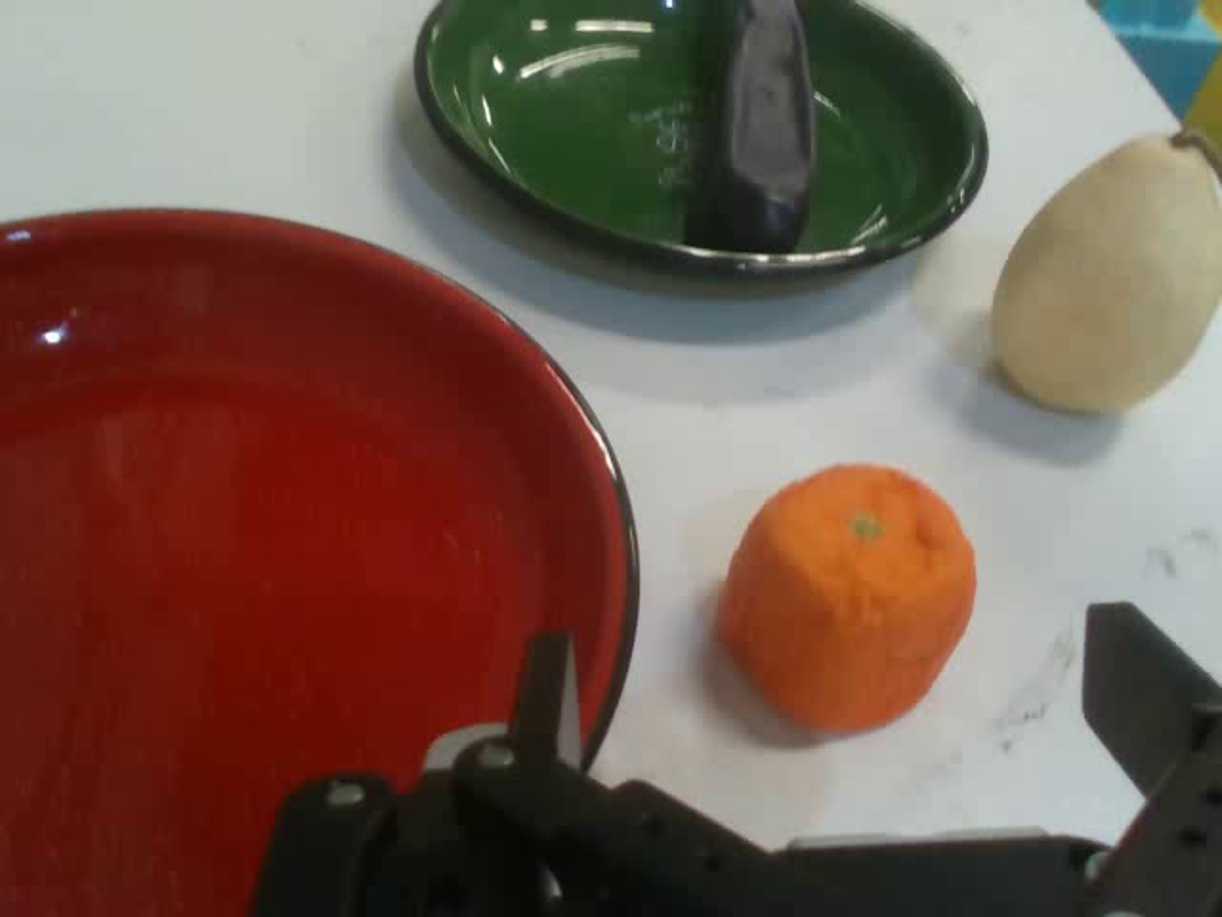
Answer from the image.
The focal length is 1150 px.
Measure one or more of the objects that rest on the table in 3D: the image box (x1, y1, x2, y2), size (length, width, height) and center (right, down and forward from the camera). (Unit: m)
1. orange fruit: [716, 464, 976, 734], [0.054, 0.052, 0.048], [0.060, 0.040, 0.302] m

